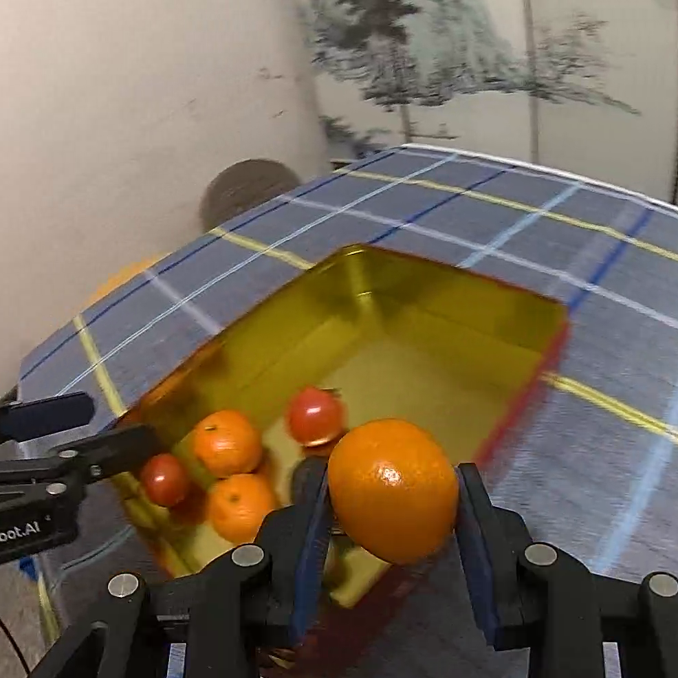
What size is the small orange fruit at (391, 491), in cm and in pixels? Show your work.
True size ≈ 3.2 cm
Edge pixels: (338, 518), (450, 462)
Size in the image = √((450 - 338)² + (518 - 462)²) = 125 px
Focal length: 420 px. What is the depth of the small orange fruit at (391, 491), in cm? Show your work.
Distance from the camera = focal length · true size / size in the image = 420 · 3.2 / 125 = 10.8 cm
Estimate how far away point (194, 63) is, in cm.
116.5
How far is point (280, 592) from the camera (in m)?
0.069
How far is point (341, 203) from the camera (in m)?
0.502
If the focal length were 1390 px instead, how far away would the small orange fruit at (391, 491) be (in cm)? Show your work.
Distance from the camera = focal length · true size / size in the image = 1390 · 3.2 / 125 = 35.6 cm
